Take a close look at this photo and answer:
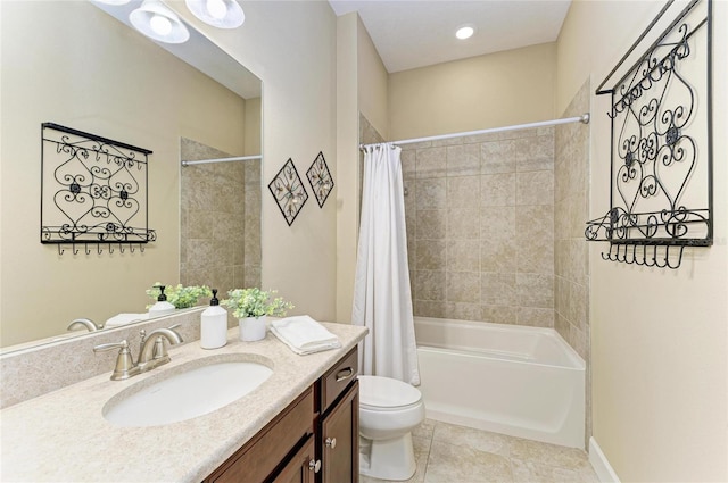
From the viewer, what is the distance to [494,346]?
110 inches

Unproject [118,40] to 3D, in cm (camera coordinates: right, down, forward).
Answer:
(-74, -61, 95)

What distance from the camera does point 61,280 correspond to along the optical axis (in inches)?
32.2

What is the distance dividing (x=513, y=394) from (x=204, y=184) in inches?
85.4

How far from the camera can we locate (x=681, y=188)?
1.03 m

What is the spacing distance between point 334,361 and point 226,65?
130 centimetres

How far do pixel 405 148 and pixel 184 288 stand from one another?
8.31ft

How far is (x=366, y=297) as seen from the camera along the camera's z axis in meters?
2.22

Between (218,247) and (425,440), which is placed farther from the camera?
(425,440)

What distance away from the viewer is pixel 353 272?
2311mm

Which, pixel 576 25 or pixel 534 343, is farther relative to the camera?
pixel 534 343

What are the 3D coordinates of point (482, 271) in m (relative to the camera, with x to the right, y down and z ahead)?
(1.10, 0.27, 2.89)

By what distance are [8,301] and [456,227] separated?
9.29 ft

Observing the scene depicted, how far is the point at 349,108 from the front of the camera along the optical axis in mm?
2309

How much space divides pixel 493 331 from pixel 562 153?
5.20 feet

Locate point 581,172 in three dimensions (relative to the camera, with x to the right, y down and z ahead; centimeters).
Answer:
(137, -44, 196)

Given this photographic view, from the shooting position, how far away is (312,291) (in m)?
2.00

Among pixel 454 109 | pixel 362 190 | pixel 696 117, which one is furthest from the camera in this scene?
pixel 454 109

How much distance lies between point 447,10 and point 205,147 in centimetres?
207

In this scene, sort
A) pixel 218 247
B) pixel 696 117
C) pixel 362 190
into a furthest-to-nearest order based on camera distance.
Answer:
pixel 362 190
pixel 218 247
pixel 696 117

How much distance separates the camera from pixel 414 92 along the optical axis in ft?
10.1

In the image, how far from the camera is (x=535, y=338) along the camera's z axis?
2645 mm

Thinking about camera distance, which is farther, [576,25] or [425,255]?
[425,255]
